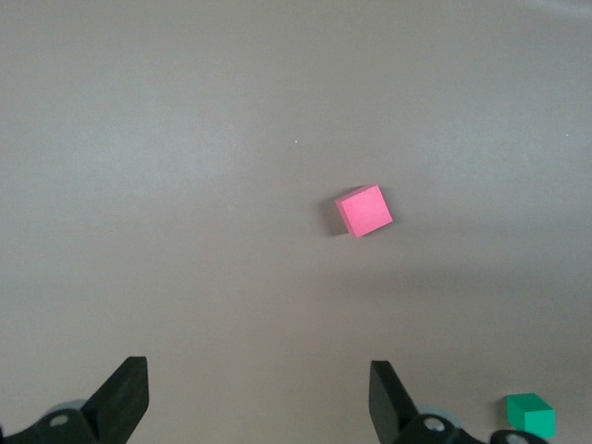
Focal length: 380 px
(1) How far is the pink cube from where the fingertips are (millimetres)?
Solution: about 425 millimetres
